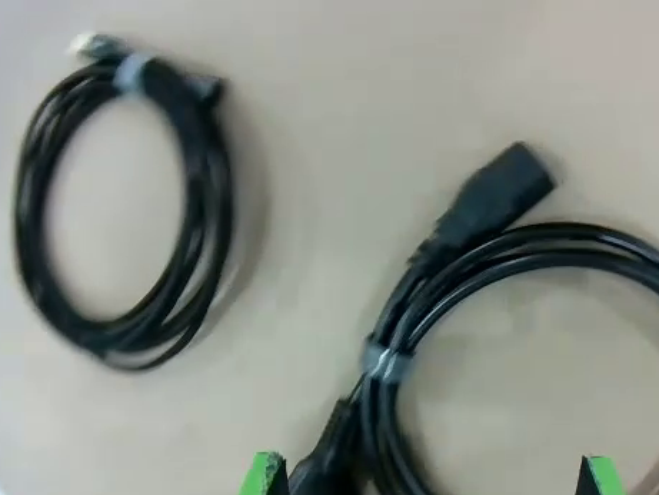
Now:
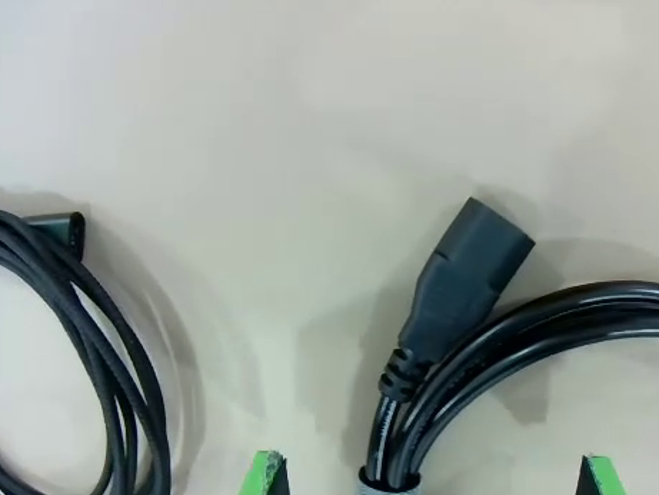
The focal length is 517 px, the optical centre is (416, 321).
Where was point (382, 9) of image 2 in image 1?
[485, 3]
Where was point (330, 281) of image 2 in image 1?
[395, 178]
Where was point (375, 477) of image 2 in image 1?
[377, 337]
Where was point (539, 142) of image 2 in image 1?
[574, 119]
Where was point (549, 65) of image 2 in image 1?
[594, 68]
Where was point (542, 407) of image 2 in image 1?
[531, 326]
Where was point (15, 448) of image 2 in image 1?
[74, 263]
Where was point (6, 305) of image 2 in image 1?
[123, 139]
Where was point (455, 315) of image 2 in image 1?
[481, 215]
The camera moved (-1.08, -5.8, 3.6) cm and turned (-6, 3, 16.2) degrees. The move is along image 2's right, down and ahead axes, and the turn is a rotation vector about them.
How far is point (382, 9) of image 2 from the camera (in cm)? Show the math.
Same point in image 1: (485, 3)
Lens distortion: too large to triangulate
Estimated depth ≈ 13.2 cm
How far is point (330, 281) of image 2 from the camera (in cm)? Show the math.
Same point in image 1: (395, 178)
Lens distortion: small
With the camera's turn undone = (395, 178) rotated by (6, -3, -16.2) degrees = (318, 134)
Parallax in y = 134 − 281 = -147 px
Pixels from centre = 134 − 321 = -187 px
Depth = (focal length × move down − pixels from centre × move ahead) / parallax = (517 × (-5.8) − (-187) × 3.6) / (-147) = (-2998.6 − (-673.2)) / (-147) = -2325.4 / (-147) = 15.8 cm
